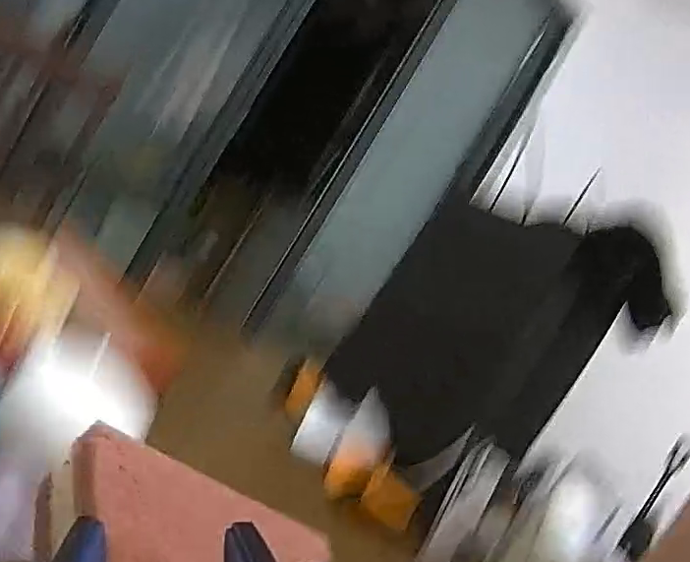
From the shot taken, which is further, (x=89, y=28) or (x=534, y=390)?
(x=89, y=28)

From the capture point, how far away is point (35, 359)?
272 mm

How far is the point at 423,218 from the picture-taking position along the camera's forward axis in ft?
10.153

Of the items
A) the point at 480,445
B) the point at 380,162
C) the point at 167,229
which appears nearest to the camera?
the point at 480,445

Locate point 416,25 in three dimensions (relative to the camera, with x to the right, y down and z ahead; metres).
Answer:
(0.311, -0.989, 2.759)

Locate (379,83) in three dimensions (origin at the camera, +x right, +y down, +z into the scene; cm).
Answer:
(15.5, -75.3, 276.8)

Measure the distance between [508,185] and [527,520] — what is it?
2.652 metres

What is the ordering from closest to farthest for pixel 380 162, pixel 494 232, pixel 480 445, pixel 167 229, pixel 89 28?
pixel 480 445 → pixel 494 232 → pixel 89 28 → pixel 167 229 → pixel 380 162

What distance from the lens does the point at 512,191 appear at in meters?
3.140

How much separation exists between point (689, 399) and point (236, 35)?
207.6cm

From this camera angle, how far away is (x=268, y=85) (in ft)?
8.377

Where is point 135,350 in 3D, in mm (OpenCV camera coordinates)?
(-130, 43, 443)

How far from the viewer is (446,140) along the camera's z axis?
9.826 feet

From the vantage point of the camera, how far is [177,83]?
7.515ft

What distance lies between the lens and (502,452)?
77.0 cm

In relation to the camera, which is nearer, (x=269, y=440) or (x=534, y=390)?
(x=269, y=440)

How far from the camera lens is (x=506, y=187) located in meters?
3.134

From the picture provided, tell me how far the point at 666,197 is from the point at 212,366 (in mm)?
2615

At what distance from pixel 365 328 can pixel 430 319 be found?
10.3 centimetres

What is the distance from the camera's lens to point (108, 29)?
208.2cm

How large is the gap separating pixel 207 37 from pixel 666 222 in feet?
6.289

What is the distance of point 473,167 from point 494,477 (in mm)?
2595

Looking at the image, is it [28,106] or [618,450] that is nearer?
[28,106]
